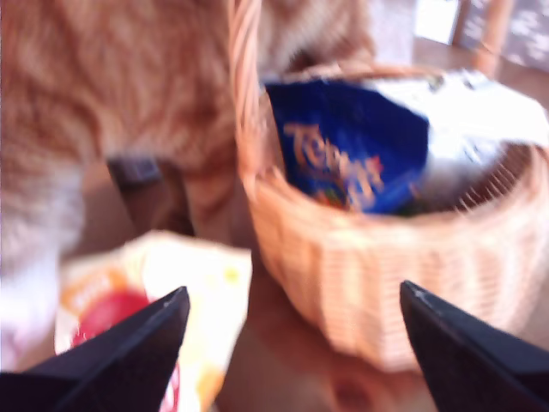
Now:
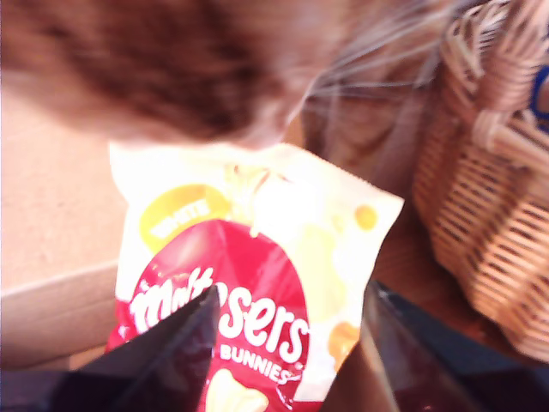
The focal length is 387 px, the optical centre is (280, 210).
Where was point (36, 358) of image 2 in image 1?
out of view
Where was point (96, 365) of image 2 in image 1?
on the gripper
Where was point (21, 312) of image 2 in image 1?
out of view
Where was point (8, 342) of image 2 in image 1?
out of view
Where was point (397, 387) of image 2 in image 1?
on the gripper
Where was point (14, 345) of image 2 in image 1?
out of view
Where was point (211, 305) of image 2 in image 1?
on the gripper
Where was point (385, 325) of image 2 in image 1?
on the gripper
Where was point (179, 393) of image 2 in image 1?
on the gripper
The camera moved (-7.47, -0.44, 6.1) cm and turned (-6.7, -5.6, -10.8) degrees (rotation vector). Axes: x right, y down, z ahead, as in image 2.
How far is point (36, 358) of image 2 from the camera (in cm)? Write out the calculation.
Same point in image 1: out of view, so can't triangulate
Estimated depth ≈ 22.8 cm
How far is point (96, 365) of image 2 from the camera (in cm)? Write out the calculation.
Same point in image 1: it moves with the camera, so can't triangulate
Estimated depth ≈ 8.2 cm
